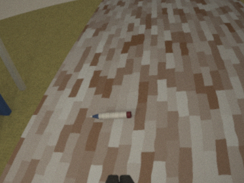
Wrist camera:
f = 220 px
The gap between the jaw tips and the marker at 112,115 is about 39.0 centimetres.
